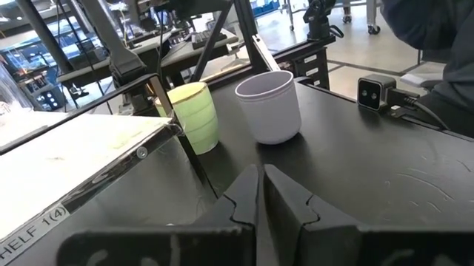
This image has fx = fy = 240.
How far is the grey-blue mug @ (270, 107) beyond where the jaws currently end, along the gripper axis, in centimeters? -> About 22.1cm, forward only.
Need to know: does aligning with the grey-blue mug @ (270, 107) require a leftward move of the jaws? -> no
